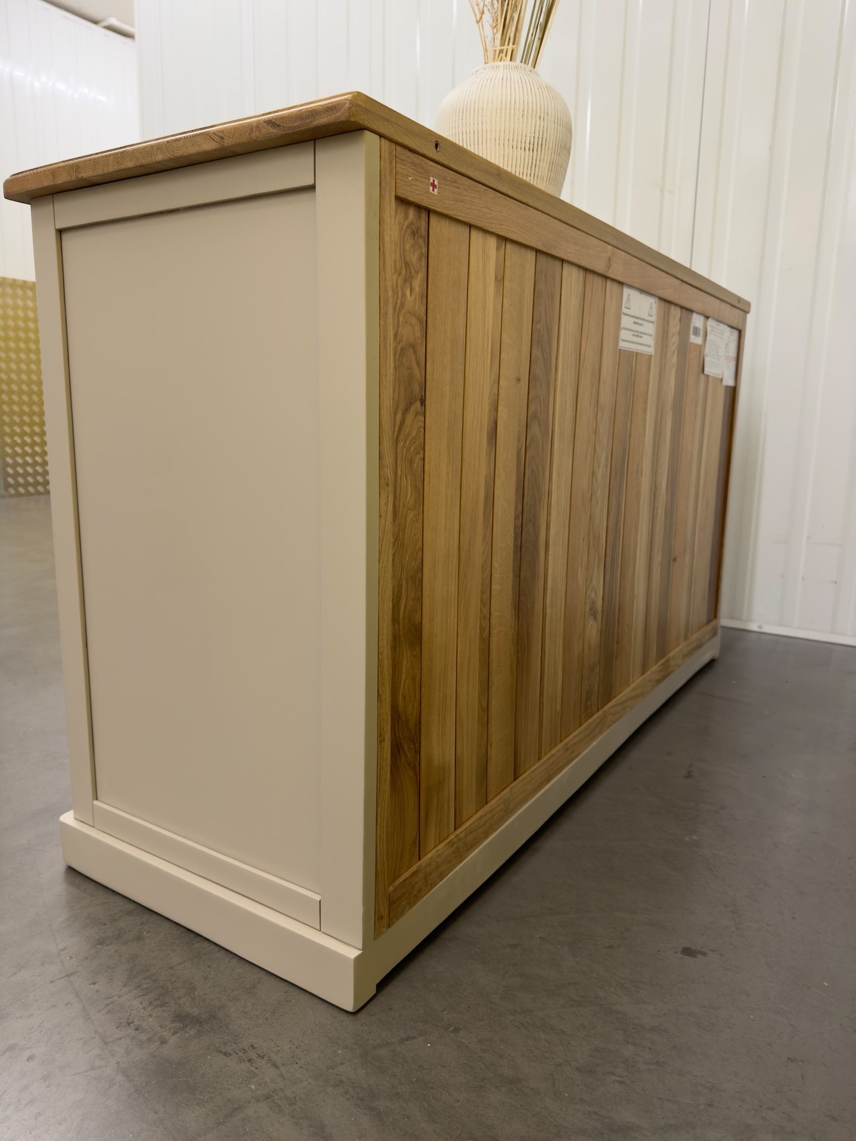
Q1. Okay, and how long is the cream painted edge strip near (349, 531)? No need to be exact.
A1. That's around 76 cm.

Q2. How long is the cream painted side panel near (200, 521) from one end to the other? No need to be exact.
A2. Probably 68 cm.

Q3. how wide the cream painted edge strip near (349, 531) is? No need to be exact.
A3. 5 cm, roughly.

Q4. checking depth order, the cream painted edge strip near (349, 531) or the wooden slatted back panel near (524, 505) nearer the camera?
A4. The cream painted edge strip is closer.

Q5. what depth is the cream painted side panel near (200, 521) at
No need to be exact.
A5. Its depth is about 117 cm.

